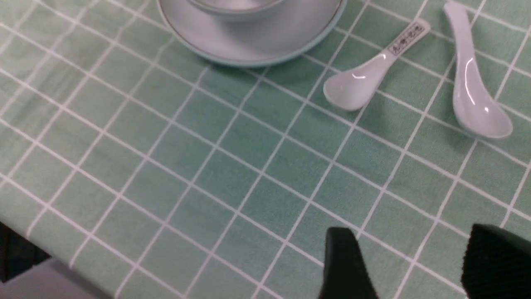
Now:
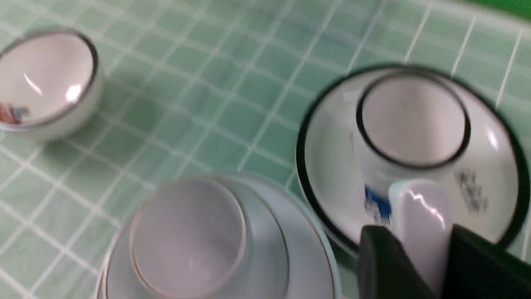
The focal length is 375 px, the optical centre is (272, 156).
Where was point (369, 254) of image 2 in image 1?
on the gripper
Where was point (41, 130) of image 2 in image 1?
out of view
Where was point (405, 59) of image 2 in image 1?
out of view
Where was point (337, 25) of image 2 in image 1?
out of view
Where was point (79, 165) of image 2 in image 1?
out of view
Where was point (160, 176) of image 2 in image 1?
out of view
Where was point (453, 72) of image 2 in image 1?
out of view
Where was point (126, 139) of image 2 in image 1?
out of view
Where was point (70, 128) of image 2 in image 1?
out of view
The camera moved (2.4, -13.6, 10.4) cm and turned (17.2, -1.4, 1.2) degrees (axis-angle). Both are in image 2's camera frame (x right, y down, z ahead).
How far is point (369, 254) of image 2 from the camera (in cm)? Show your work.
Match in image 1: it moves with the camera, so can't triangulate
Depth by eye ≈ 9.5 cm
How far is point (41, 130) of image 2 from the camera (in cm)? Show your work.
Match in image 1: out of view, so can't triangulate
Depth by eye ≈ 33.9 cm
